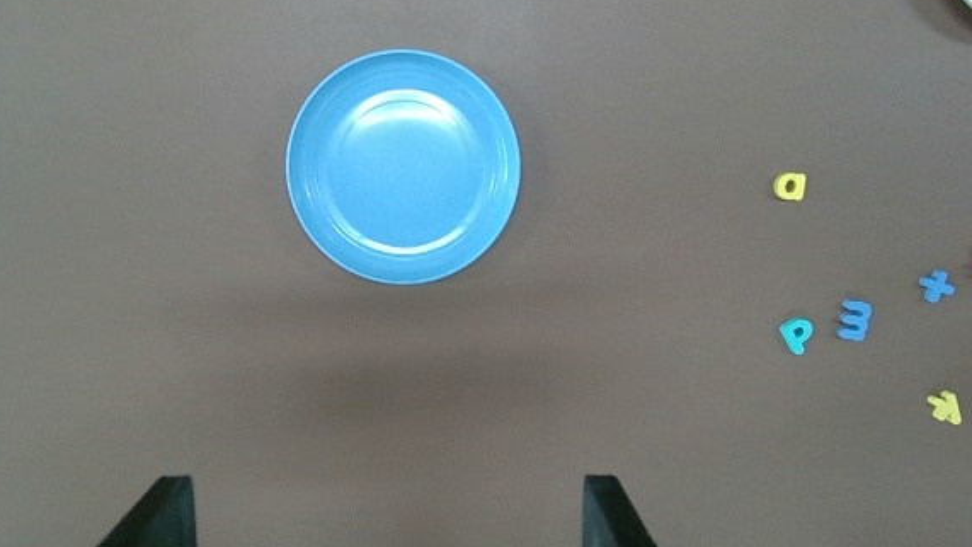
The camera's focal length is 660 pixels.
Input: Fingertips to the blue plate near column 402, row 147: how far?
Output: About 0.430 m straight-line.
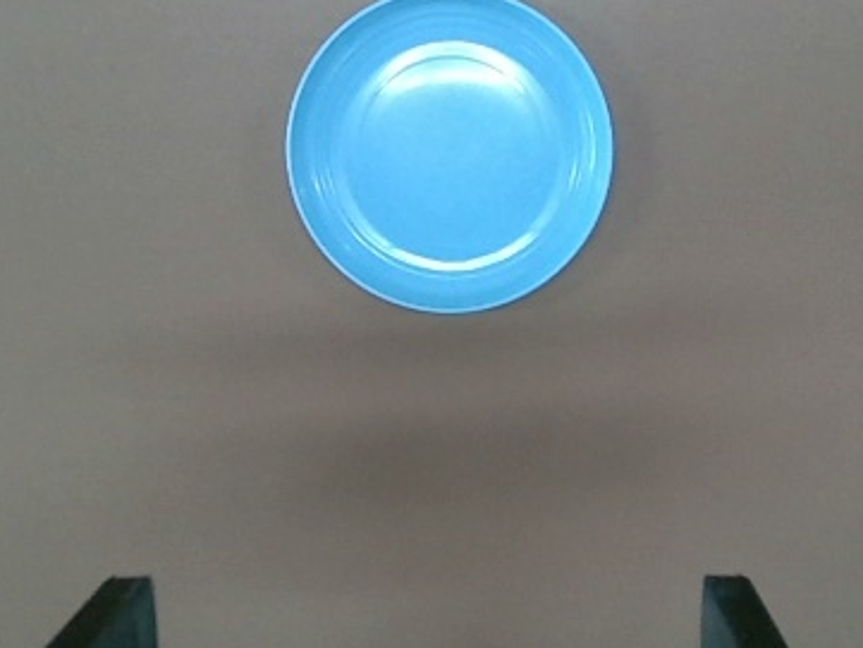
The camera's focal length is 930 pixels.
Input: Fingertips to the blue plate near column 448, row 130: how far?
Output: About 0.432 m straight-line.
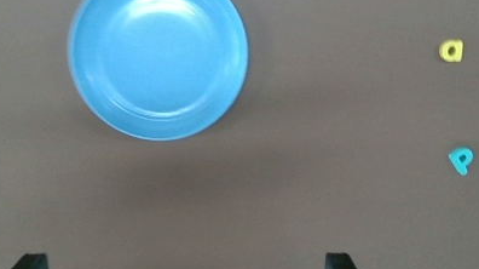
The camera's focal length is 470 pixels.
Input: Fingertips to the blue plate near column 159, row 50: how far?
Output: About 0.391 m straight-line.
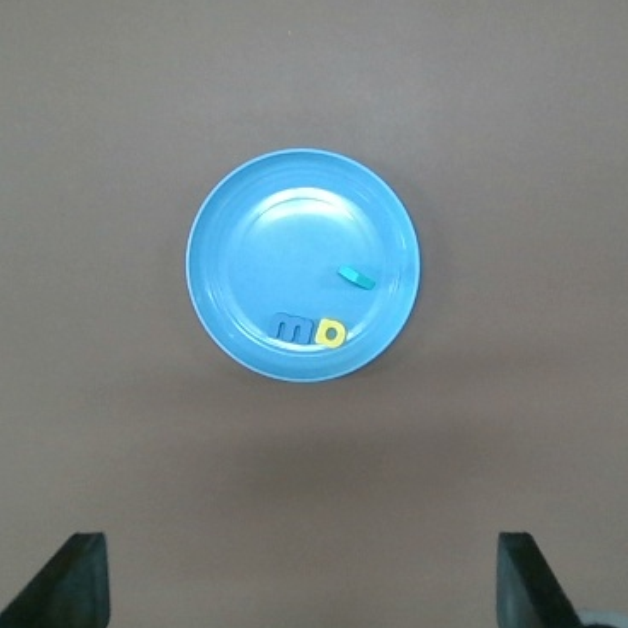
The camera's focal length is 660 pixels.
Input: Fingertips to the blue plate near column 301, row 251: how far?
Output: About 0.422 m straight-line.
